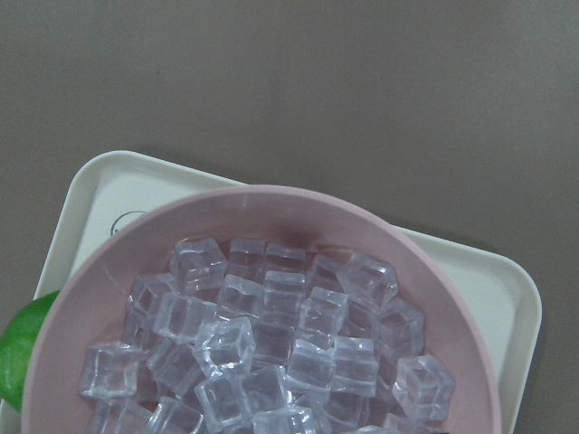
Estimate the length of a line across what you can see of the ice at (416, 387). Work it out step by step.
True size ≈ 2.9 cm
Opposite edges: (393, 387), (453, 387)
Size in pixels = 453 - 393 = 60 px
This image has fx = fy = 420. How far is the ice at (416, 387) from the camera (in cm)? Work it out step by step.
Depth = focal length · true size / size in pixels = 420 · 2.9 / 60 = 20.3 cm
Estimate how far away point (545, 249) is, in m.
0.269
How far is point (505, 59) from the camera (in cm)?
27.8
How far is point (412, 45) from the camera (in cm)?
28.2
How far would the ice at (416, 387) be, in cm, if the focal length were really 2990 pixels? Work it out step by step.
Depth = focal length · true size / size in pixels = 2990 · 2.9 / 60 = 144.5 cm
